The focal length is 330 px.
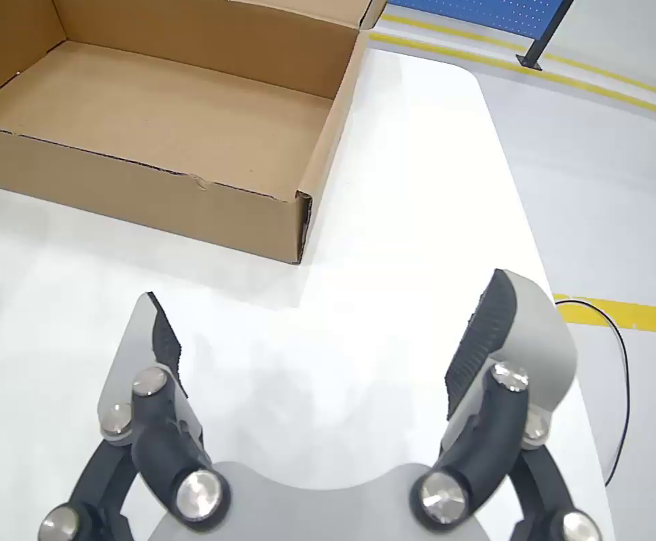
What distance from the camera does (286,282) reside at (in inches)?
8.69

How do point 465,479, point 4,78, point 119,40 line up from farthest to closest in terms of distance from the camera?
point 119,40
point 4,78
point 465,479

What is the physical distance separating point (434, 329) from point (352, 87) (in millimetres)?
174

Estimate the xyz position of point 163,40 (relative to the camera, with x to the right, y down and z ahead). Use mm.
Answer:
(-171, -235, 315)

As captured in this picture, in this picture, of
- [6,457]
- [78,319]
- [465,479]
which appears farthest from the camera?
[78,319]

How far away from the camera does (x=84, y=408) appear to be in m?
0.17

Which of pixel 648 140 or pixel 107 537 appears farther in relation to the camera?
pixel 648 140

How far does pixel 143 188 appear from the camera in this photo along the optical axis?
0.19 metres

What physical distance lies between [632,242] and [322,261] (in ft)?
4.84

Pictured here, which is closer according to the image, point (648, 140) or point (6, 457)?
point (6, 457)

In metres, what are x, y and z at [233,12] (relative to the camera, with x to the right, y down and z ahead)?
(-0.089, -0.237, 0.282)

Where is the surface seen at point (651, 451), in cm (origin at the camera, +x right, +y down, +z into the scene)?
(84.0, 47.4, 78.2)

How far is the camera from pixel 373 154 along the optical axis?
0.992 feet

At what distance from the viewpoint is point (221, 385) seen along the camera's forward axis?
18.4 centimetres

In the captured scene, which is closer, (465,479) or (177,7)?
(465,479)

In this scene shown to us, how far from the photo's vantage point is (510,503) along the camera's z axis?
0.17 meters

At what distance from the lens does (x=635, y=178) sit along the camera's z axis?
1.37 meters

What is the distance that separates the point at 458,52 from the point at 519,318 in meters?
2.21

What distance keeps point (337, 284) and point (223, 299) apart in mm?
74

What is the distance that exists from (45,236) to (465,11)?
7.085 feet

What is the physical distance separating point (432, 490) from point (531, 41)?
246.1cm

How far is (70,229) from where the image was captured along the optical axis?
0.22m

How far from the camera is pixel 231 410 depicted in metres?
0.18
